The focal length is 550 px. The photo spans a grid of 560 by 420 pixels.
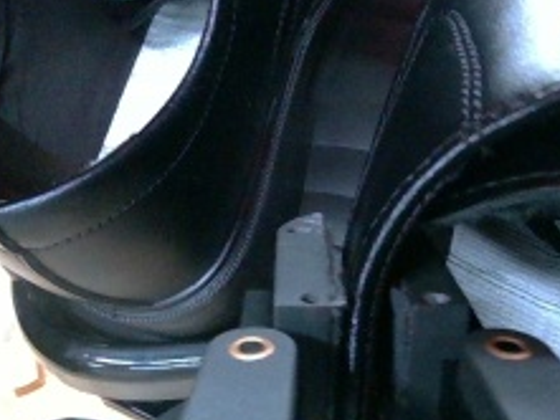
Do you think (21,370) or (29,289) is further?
(21,370)

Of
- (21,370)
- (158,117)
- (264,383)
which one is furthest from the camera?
(21,370)

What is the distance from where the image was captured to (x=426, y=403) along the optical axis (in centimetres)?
7.5

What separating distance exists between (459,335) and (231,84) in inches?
3.74

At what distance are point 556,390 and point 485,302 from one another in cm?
9.3

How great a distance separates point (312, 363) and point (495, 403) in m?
0.027

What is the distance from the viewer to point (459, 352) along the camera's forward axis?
71 mm

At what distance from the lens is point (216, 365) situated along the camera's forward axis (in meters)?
0.067

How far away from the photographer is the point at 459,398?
0.068 m

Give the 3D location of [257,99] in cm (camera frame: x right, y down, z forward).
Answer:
(-0.6, -3.1, 15.7)

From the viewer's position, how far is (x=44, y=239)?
12.7cm

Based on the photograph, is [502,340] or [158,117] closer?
[502,340]

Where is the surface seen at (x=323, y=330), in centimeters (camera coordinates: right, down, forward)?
(0.6, 1.7, 7.8)

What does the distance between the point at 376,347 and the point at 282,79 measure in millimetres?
101

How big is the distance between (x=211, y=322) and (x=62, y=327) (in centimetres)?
6.5

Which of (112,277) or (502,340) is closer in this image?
(502,340)

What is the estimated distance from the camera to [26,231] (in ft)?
0.407

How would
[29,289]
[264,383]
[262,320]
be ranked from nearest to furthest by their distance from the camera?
[264,383] < [262,320] < [29,289]

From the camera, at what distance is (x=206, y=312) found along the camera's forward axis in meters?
0.172

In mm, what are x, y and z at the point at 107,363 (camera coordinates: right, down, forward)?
(-59, 53, 189)

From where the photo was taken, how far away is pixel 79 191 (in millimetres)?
122

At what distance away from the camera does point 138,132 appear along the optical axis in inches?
4.96

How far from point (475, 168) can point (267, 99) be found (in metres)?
0.093
